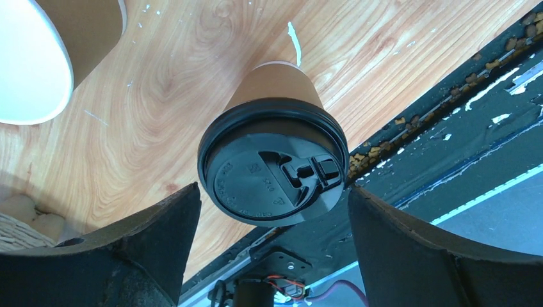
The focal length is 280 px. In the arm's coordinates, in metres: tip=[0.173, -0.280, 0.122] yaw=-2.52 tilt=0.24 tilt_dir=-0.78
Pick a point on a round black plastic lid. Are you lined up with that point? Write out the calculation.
Round black plastic lid: pixel (274, 153)
Spot straight below the gripper: (273, 188)
Gap right in the picture ≈ 0.000 m
Gap up in the picture ≈ 0.021 m
Picture right, in the arm's axes = (cos(yaw), sin(yaw)) = (cos(-2.52), sin(-2.52)) = (-0.813, -0.582)
Picture up, in the arm's axes = (-sin(yaw), cos(yaw)) = (0.582, -0.813)
Move = gap right * picture right + gap up * picture up = 0.000 * (-0.813, -0.582) + 0.021 * (0.582, -0.813) = (0.012, -0.017) m
Goal = tip + move = (0.173, -0.280) + (0.012, -0.017) = (0.185, -0.297) m
Length of the move = sqrt(0.012^2 + (-0.017)^2) = 0.021 m
Lined up (within 0.02 m)? 0.021 >= 0.02, so no
